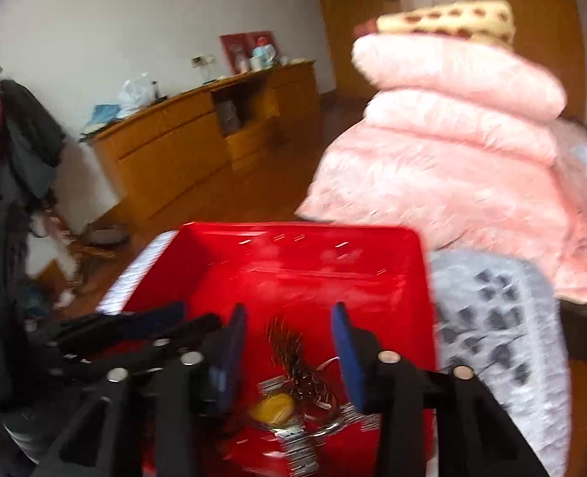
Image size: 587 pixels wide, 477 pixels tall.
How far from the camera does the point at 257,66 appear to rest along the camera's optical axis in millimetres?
1812

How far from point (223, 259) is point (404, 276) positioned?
0.20 metres

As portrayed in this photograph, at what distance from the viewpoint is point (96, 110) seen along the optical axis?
3.764 feet

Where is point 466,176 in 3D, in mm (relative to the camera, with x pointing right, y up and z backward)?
(402, 145, -488)

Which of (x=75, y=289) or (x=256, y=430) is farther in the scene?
(x=75, y=289)

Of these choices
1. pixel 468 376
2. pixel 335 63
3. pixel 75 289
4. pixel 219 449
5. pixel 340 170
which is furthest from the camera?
pixel 335 63

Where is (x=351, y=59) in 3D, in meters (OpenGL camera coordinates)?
(0.860, 2.638, -3.042)

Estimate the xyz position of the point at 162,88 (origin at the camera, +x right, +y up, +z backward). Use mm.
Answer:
(-1015, 1176, -1561)

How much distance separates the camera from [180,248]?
26.6cm

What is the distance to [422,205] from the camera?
0.54m

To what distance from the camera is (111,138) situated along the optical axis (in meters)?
1.06

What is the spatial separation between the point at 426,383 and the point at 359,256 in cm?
17.6

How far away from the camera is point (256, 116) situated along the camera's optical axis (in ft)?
6.88

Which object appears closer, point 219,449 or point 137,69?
point 219,449

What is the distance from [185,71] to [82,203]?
1.32 m

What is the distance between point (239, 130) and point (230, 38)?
1127mm

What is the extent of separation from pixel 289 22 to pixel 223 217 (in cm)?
281.4

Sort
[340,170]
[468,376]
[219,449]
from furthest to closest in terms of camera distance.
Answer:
[340,170], [219,449], [468,376]

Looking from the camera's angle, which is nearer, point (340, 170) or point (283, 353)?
point (283, 353)

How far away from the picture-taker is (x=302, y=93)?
88.93 inches

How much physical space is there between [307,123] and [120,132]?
71.15 inches

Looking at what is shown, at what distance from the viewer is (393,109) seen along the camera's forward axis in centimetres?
65.2

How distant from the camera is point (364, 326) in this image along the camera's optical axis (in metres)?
0.21
